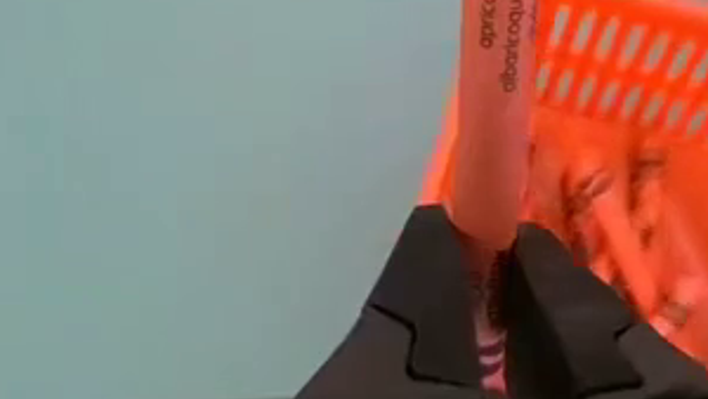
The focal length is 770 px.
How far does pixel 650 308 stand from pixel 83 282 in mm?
171

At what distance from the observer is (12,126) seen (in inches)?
10.47

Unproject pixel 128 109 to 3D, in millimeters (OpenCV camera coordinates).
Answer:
(-76, -31, 265)

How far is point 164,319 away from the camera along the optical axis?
242 mm

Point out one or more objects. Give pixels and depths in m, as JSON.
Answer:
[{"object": "thin orange wax crayon", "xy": [496, 20], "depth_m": 0.084}]

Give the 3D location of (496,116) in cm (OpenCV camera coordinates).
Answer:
(1.7, -1.0, 8.9)

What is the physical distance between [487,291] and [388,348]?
2.4 centimetres

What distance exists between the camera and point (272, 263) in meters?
0.245

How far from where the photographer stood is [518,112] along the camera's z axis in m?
0.089

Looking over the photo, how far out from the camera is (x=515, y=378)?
8.6cm

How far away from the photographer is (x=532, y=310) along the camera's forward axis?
7.9cm

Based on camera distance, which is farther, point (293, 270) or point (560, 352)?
point (293, 270)

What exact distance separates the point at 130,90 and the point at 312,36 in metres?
0.065

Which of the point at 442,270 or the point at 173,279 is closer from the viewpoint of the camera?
the point at 442,270

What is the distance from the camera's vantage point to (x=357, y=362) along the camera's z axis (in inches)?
2.67

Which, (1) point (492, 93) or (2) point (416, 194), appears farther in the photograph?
(2) point (416, 194)

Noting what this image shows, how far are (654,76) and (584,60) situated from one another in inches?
0.87

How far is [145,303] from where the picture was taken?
244 millimetres
